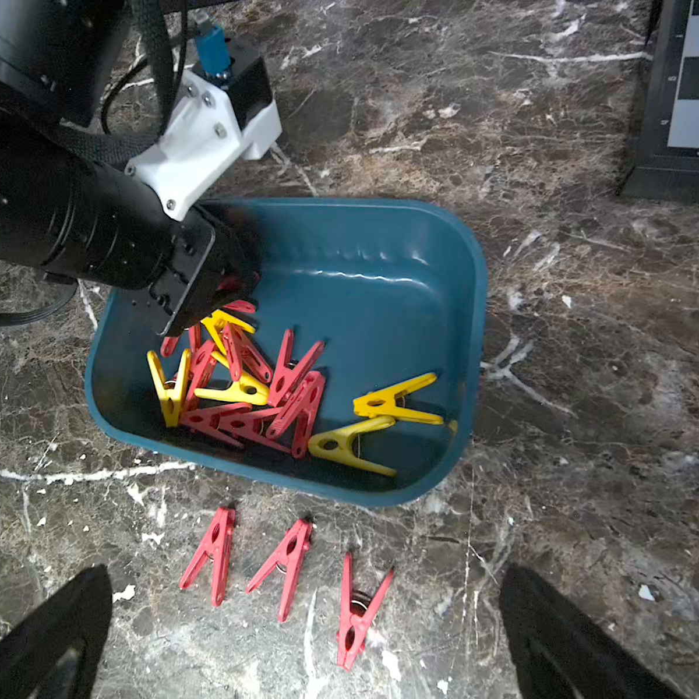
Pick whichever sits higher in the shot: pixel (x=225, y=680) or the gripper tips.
the gripper tips
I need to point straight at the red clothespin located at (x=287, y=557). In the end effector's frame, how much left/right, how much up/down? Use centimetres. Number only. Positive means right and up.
[-1.1, -12.6]
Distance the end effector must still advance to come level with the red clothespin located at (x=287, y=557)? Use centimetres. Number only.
10.7
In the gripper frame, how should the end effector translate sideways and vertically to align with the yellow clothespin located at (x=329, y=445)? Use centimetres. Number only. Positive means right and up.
[1.6, -7.6]
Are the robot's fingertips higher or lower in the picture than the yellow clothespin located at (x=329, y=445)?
lower
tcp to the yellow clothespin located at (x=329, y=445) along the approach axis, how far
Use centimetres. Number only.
14.7
